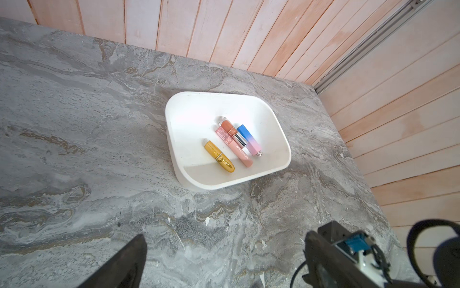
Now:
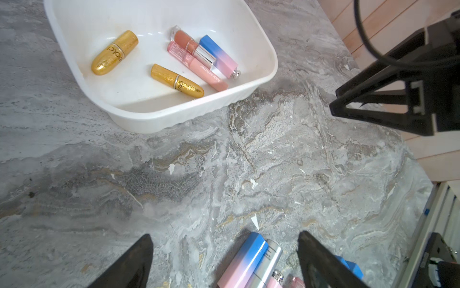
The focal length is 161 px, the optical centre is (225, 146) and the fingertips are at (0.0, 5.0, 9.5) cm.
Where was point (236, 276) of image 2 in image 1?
out of view
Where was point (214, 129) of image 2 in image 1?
[239, 194]
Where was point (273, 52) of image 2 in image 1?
[288, 148]
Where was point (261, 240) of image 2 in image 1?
out of view
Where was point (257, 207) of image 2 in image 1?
[265, 266]
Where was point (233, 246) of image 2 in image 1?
out of view
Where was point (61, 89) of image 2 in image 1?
[148, 151]
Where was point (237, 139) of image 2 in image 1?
[254, 205]
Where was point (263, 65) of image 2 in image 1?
[279, 154]
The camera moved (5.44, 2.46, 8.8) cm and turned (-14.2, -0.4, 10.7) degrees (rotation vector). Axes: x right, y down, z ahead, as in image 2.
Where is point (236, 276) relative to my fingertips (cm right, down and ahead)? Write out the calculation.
Match in image 1: out of view, so can't triangulate
Estimated depth ≈ 17.9 cm
Right of the camera ≈ 1.2 cm
Down from the camera ≈ 13.5 cm
From the fingertips = (right, down, depth) - fingertips = (1.2, 13.5, 17.9) - (0.0, 5.0, 9.5) = (1.2, 8.5, 8.4) cm
Is that point where the fingertips would close? no
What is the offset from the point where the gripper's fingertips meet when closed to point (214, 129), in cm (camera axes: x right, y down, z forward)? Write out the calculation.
Match in image 1: (239, 194)
Lens distortion: small
Without the rotation = (239, 194) rotated by (14.2, 0.4, -10.7) degrees = (244, 150)
Parallax in x = 244 - 214 = 30 px
Pixels from centre = 244 - 225 = 19 px
Depth = (focal length × move right - pixels from centre × move ahead) / parallax = (161 × 5.44 - 19 × 8.8) / 30 = (875.84 - 167.2) / 30 = 708.64 / 30 = 23.6 cm
Right of the camera = (x - centre x) × depth / focal length = (214 - 225) × 23.6 / 161 = -1.6 cm
Down from the camera = (y - centre y) × depth / focal length = (129 - 146) × 23.6 / 161 = -2.5 cm
From the fingertips = (right, down, depth) - fingertips = (-1.6, -2.5, 23.6) - (0.0, 5.0, 9.5) = (-1.6, -7.5, 14.1) cm
Is that point where the fingertips would close? no
